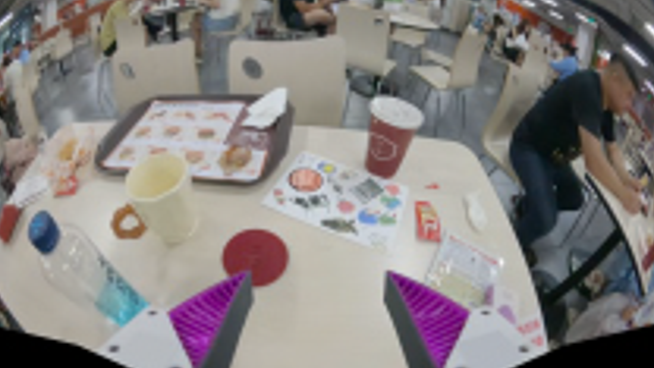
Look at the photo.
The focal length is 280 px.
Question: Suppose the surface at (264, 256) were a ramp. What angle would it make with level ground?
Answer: 1°

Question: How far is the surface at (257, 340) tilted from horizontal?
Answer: 0°

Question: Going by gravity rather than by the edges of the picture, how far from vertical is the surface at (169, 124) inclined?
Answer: 88°

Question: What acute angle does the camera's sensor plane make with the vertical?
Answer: 45°

